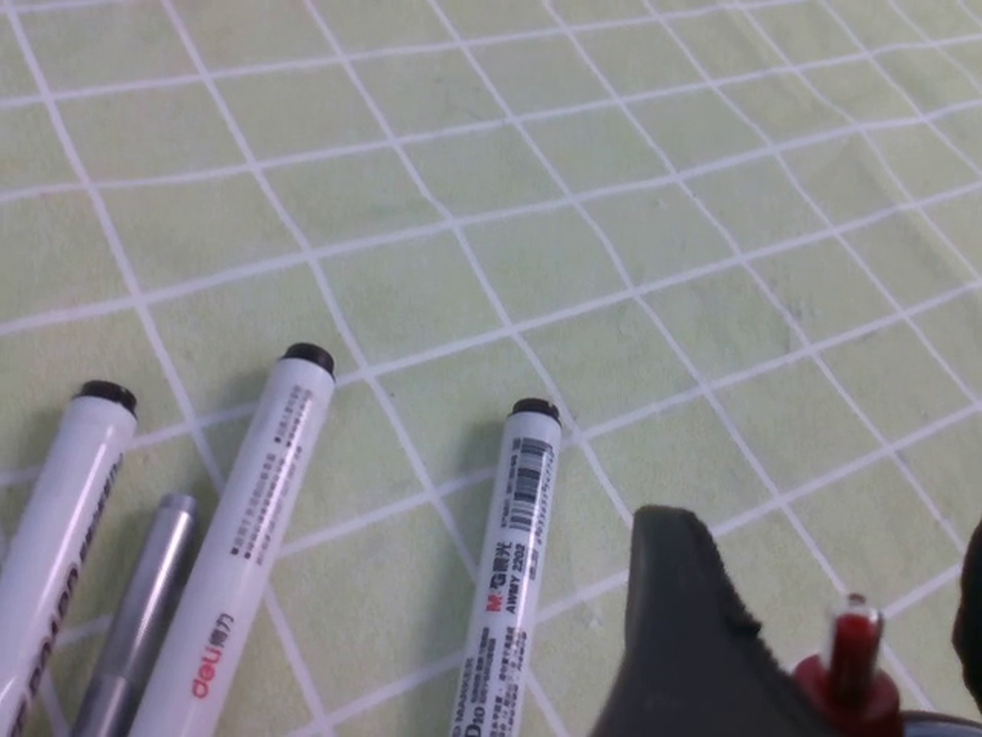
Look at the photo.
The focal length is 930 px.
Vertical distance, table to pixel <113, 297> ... 0.0 inches
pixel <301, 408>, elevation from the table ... 0.6 inches
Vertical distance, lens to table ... 8.2 inches
